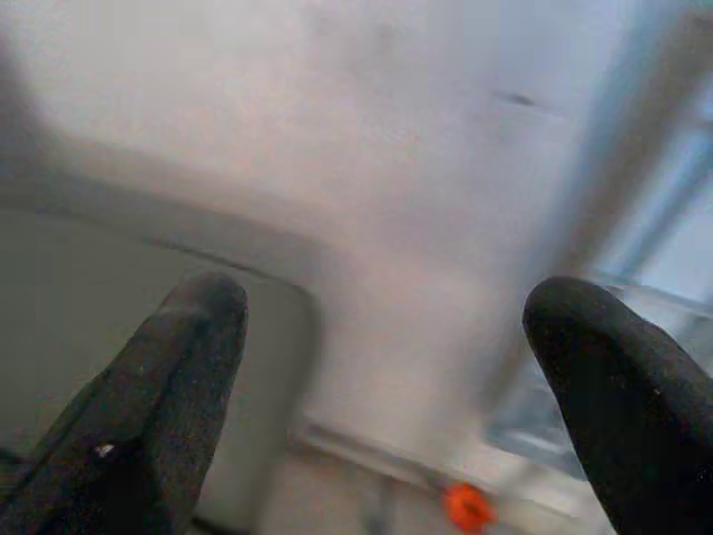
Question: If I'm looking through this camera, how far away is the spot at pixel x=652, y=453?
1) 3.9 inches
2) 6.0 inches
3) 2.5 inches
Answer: 3

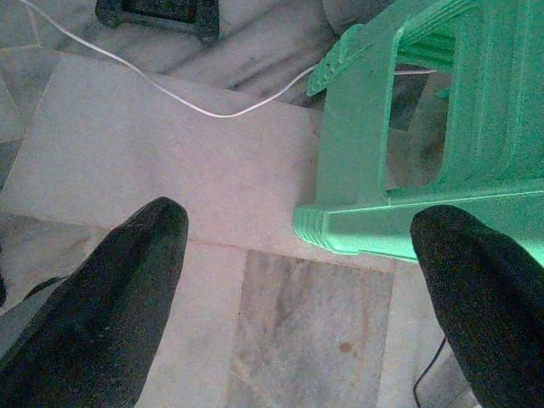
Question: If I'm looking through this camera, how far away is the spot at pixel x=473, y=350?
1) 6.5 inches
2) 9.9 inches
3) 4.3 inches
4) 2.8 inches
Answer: 4

